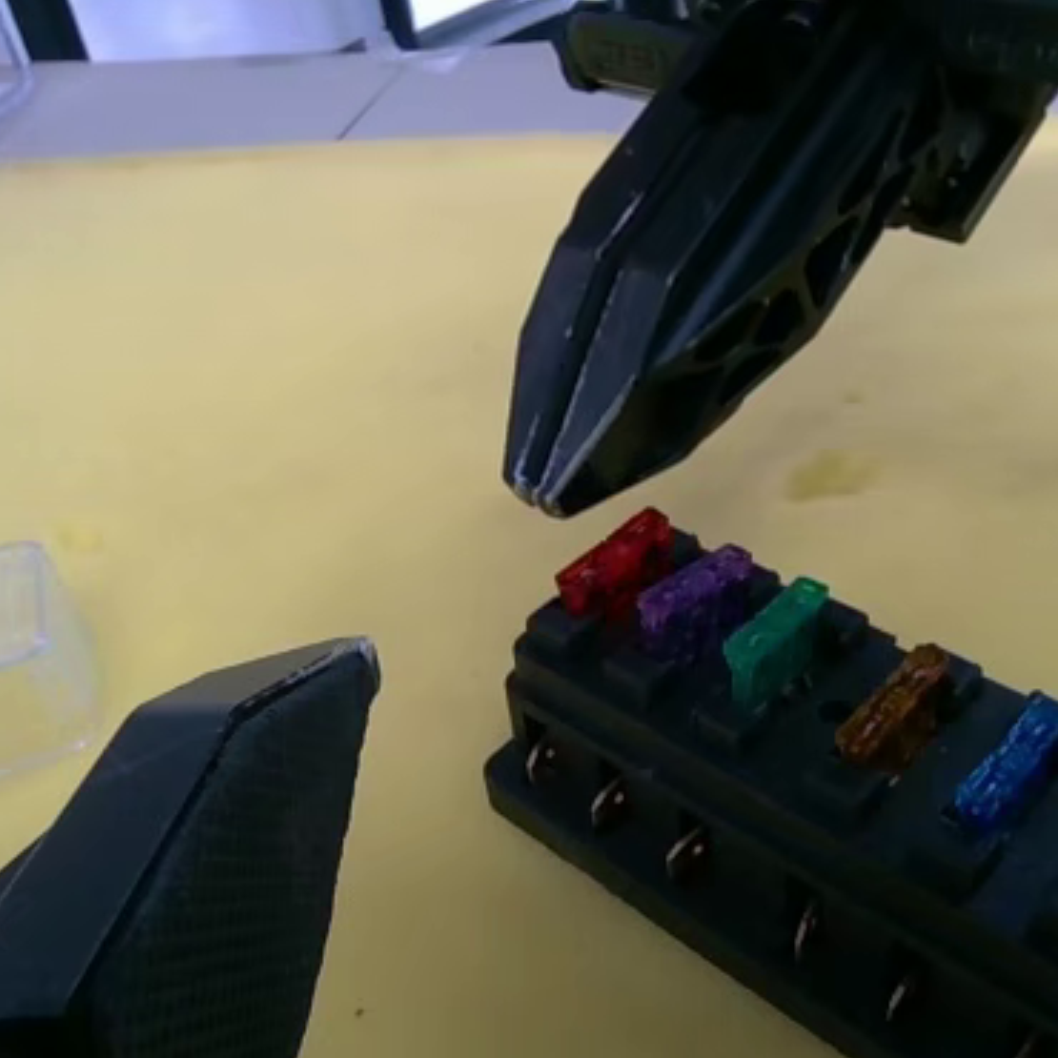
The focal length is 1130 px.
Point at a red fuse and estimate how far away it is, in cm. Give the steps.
Pixel: (630, 559)
Endpoints: (570, 611), (671, 535)
Size in the image = √((671 − 570)² + (611 − 535)²) = 126 px
Real size ≈ 2.0 cm
Distance from the camera = focal length × real size / size in the image = 1130 × 2.0 / 126 = 17.9 cm
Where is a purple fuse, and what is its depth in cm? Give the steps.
Pixel: (693, 607)
Endpoints: (640, 643), (751, 576)
Size in the image = √((751 − 640)² + (643 − 576)²) = 130 px
Real size ≈ 1.9 cm
Distance from the camera = focal length × real size / size in the image = 1130 × 1.9 / 130 = 16.5 cm
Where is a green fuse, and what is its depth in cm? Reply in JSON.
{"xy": [770, 650], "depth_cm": 15.0}
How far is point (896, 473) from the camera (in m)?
0.24
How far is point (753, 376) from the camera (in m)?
0.15
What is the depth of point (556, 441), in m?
0.15
